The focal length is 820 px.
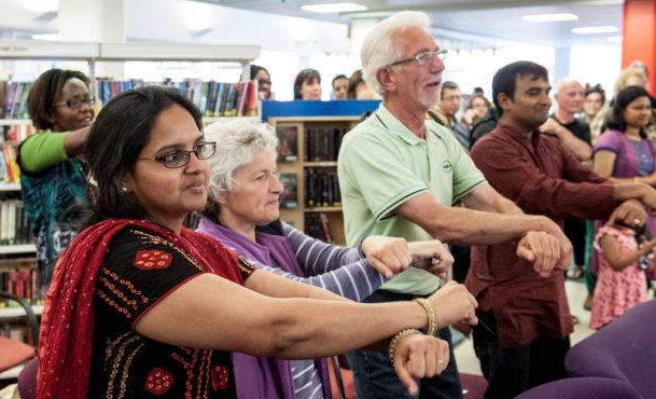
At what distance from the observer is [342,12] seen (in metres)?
16.0

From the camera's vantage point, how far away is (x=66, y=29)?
9559 millimetres

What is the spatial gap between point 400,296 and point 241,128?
0.69 metres

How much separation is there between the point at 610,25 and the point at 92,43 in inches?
594

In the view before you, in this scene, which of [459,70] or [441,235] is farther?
[459,70]

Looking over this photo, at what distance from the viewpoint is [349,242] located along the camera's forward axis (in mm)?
2555

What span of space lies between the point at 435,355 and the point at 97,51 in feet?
14.3

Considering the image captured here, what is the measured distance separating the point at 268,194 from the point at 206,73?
16.0m

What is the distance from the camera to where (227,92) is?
5427 millimetres

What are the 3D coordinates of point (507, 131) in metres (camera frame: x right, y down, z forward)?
(0.67, -0.25, 3.04)

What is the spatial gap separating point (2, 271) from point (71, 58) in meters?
1.38

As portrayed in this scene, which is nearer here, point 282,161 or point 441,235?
point 441,235

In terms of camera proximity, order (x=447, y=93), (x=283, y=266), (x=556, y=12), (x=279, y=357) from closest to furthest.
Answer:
(x=279, y=357) < (x=283, y=266) < (x=447, y=93) < (x=556, y=12)

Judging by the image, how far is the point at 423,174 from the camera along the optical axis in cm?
243

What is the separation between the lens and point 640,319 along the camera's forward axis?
214 cm

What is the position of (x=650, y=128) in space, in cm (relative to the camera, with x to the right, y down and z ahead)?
(220, -48, 562)

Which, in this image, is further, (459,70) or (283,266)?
(459,70)

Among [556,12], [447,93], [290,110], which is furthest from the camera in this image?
[556,12]

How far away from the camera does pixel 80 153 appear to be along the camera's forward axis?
10.9 ft

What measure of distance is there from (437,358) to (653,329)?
1.07 metres

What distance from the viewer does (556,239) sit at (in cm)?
208

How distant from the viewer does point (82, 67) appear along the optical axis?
8.57 m

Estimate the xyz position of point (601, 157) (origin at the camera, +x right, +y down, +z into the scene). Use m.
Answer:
(1.81, -0.27, 5.44)
